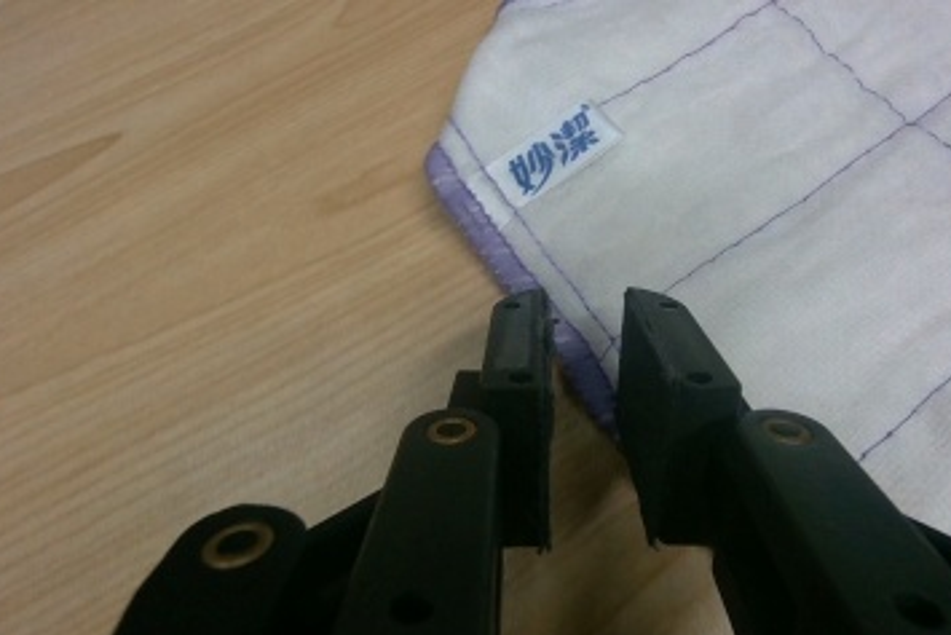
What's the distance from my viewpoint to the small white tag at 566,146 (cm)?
12.5 cm

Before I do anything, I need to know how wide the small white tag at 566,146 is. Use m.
0.012 m

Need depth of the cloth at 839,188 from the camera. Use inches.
4.9 in

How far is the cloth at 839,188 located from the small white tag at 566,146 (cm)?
6.0 cm

